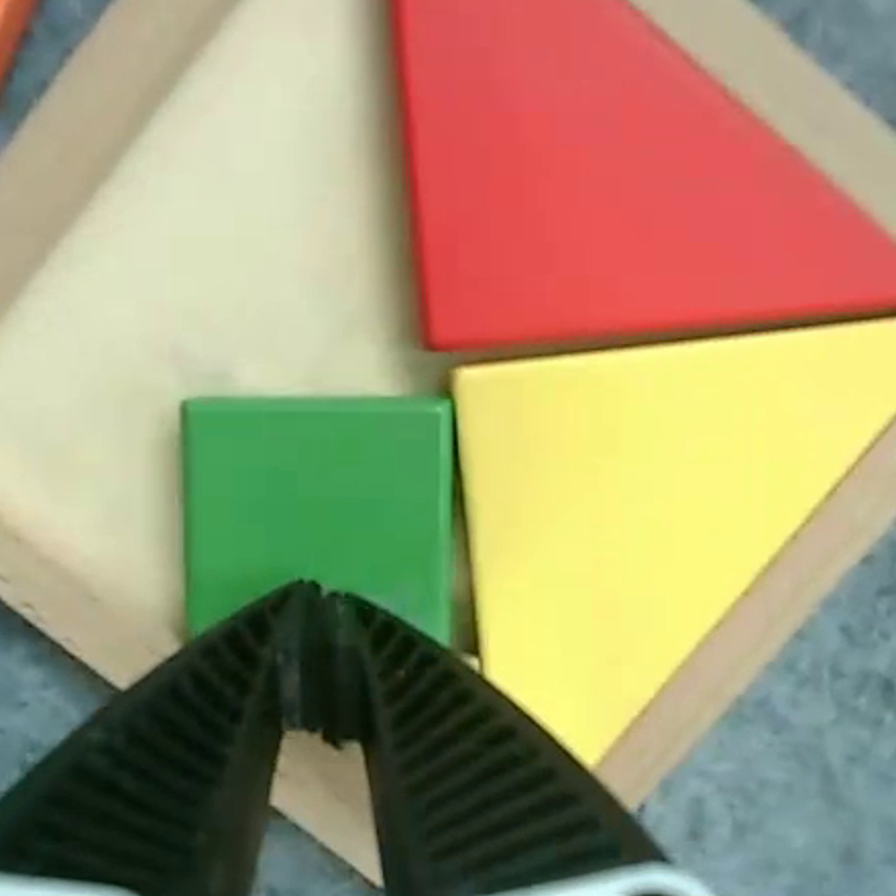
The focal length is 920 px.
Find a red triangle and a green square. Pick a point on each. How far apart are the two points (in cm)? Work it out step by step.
Red triangle: pixel (603, 155), depth ≈ 11.5 cm
Green square: pixel (316, 497), depth ≈ 11.8 cm
Offset across the image ≈ 5.6 cm
Depth offset = 11.8 - 11.5 = 0.3 cm
Total distance = sqrt(offset across the image^2 + depth offset^2) = sqrt(5.6^2 + 0.3^2) = 5.6 cm
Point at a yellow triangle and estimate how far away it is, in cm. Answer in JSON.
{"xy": [664, 497], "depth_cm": 12.0}
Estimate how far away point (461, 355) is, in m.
0.123
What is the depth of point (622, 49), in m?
0.114
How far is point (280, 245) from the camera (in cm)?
12.1
